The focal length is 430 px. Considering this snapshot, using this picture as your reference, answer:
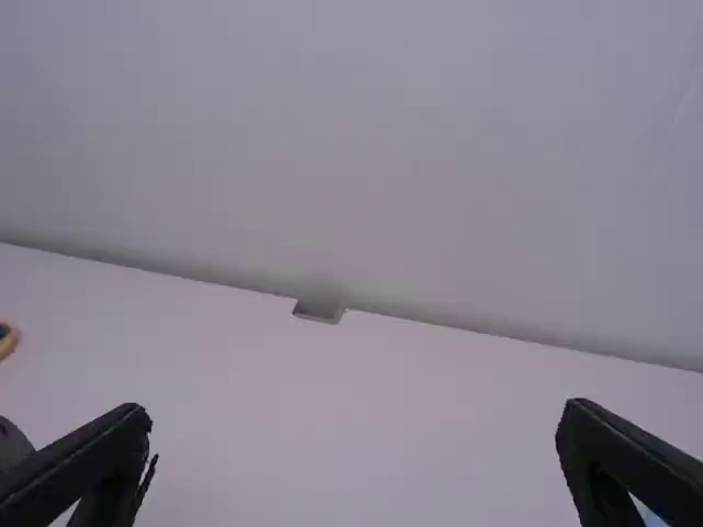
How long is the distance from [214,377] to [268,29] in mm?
372

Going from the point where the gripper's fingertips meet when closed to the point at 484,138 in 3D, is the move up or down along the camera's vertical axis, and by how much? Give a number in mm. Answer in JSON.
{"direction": "up", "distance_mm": 159}

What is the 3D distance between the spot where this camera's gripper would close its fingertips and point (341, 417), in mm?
374

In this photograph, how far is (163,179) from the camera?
1.840ft

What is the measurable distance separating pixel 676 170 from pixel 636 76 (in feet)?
0.314

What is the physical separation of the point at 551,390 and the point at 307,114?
1.293ft

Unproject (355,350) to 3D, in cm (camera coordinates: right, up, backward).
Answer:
(0.3, -9.8, -51.7)

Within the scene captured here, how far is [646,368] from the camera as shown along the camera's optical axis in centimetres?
48.2

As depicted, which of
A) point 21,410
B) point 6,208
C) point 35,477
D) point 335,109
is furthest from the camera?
point 6,208

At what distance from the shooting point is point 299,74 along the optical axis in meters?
0.425

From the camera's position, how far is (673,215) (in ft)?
1.318

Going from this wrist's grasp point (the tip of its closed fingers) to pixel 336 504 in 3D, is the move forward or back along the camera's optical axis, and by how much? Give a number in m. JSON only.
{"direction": "forward", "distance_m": 0.288}

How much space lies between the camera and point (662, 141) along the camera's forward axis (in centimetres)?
36.7

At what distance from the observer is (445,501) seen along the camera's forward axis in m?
0.380

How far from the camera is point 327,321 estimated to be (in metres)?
0.557

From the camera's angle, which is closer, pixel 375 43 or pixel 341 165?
pixel 375 43

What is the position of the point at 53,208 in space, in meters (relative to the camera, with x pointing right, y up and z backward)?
(-0.464, 0.094, -0.660)

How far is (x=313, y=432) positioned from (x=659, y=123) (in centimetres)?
42.3

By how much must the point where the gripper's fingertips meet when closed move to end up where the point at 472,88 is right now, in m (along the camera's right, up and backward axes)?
(0.107, 0.197, -0.292)

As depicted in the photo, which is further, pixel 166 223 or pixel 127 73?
pixel 166 223

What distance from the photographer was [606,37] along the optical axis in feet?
1.101

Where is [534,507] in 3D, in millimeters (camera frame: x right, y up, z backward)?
(159, -209, -373)

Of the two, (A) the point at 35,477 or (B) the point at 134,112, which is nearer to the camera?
(A) the point at 35,477

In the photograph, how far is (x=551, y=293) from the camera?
493 mm

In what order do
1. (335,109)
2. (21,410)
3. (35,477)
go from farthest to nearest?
1. (21,410)
2. (335,109)
3. (35,477)

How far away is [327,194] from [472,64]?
8.15 inches

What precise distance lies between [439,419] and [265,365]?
0.679ft
